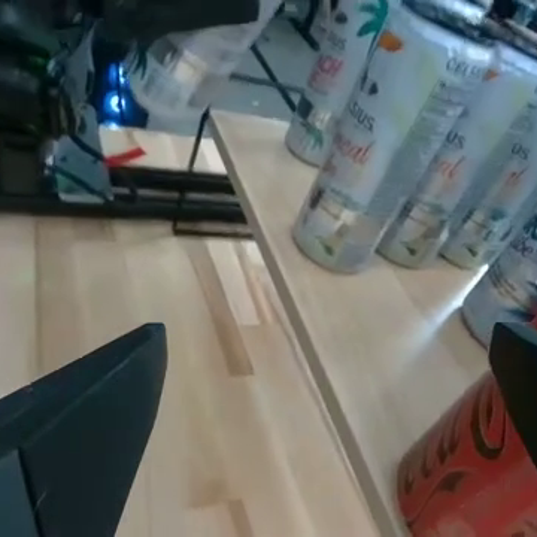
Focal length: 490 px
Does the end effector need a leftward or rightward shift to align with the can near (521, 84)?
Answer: right
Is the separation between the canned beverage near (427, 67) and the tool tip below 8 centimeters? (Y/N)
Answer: N
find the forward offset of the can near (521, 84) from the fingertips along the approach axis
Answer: approx. 0.183 meters
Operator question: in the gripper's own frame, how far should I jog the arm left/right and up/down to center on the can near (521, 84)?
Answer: right: 0.112 meters, then up: 0.055 meters
